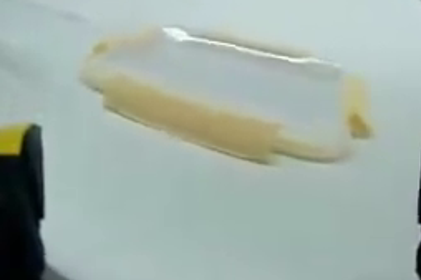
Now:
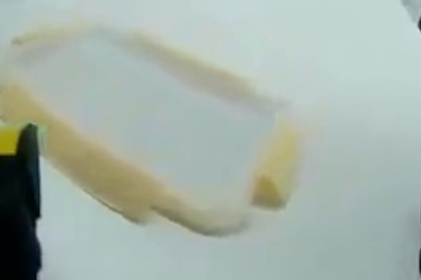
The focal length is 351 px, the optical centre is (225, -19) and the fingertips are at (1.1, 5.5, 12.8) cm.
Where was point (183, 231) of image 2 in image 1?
[299, 163]
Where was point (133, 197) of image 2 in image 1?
[255, 146]
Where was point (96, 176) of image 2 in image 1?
[221, 137]
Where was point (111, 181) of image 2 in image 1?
[234, 135]
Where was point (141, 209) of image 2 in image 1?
[263, 153]
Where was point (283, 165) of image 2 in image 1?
[363, 109]
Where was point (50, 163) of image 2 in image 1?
[170, 135]
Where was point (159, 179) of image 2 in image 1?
[273, 126]
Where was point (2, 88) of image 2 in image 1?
[104, 85]
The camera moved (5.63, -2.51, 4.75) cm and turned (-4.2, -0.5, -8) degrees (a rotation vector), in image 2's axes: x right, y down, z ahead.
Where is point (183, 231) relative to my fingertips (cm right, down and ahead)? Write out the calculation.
Same point in image 1: (299, 163)
Lens distortion: too large to triangulate
Estimated depth ≈ 14.0 cm
Right of the camera ≈ -2.1 cm
Down from the camera ≈ 12.3 cm
Offset = (right, down, depth) − fingertips = (-2.1, 12.3, 14.0) − (1.1, 5.5, 12.8) = (-3.2, 6.8, 1.2) cm
Between the fingers? no
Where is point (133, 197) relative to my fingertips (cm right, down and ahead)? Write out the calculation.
Same point in image 1: (255, 146)
Lens distortion: too large to triangulate
Estimated depth ≈ 14.5 cm
Right of the camera ≈ -4.6 cm
Down from the camera ≈ 10.7 cm
Offset = (right, down, depth) − fingertips = (-4.6, 10.7, 14.5) − (1.1, 5.5, 12.8) = (-5.7, 5.2, 1.7) cm
Between the fingers? no
